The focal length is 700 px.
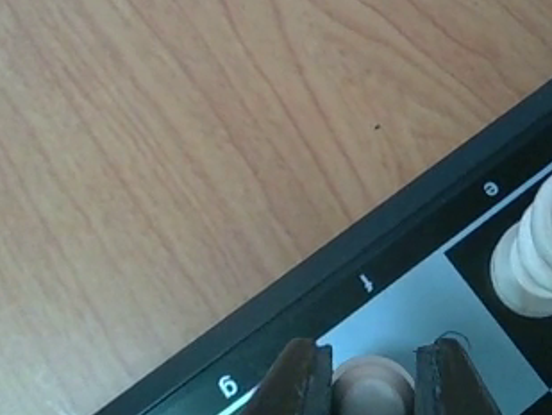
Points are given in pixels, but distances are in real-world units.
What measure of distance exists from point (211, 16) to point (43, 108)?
4.6 centimetres

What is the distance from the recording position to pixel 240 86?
0.556ft

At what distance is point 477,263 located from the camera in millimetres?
134

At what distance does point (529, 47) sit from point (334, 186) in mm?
58

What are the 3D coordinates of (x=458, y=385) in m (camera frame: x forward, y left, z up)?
(0.078, -0.020, -0.020)

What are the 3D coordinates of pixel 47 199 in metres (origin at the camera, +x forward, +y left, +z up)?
(0.171, 0.052, 0.002)

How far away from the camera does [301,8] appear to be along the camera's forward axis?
172 millimetres

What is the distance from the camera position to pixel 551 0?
161 millimetres

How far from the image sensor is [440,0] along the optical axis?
16.6cm

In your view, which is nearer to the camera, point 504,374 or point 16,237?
point 504,374

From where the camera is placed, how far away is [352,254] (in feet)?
0.46

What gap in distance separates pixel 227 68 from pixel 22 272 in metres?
0.07

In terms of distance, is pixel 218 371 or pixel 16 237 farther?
pixel 16 237

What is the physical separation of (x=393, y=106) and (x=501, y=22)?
34mm

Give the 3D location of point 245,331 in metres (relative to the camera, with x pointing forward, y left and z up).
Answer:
(0.139, 0.005, -0.024)

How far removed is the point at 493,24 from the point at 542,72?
17 mm

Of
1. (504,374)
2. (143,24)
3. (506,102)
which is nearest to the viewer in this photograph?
(504,374)

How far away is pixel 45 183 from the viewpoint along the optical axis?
0.17 m

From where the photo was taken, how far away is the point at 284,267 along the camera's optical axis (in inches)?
6.21

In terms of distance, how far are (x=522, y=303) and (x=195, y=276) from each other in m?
0.07

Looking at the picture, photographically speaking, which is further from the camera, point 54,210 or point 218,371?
point 54,210

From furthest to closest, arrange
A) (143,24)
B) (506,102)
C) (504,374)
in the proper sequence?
(143,24) > (506,102) > (504,374)

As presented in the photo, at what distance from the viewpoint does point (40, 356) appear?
6.40 inches
